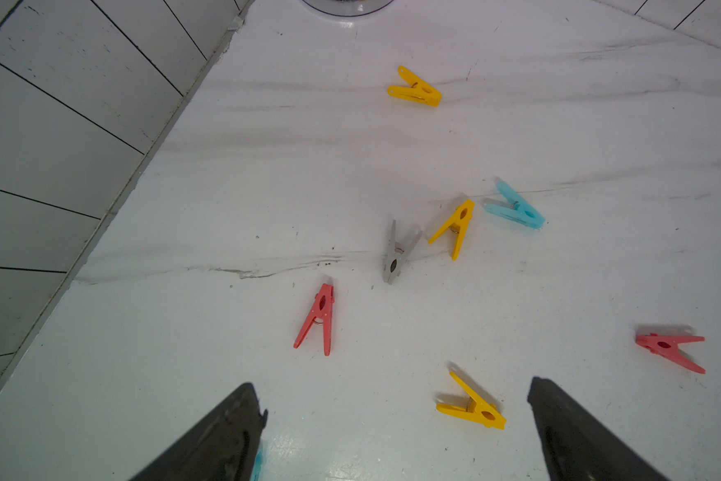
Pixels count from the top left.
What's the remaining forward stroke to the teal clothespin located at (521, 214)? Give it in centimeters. 18.2 centimeters
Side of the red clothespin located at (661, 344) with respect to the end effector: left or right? right
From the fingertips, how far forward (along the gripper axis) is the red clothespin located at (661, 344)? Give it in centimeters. 11.7 centimeters
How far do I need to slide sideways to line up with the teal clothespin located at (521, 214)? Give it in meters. right 0.129 meters
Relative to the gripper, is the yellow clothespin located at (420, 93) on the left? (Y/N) N
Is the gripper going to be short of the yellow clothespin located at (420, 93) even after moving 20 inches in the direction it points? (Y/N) N
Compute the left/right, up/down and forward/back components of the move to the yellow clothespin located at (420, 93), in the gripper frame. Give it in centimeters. right 3.6 centimeters; up 8.0 centimeters; forward 25.7 centimeters
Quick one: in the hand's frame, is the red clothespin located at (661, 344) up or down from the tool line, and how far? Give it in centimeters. down 10.7 centimeters
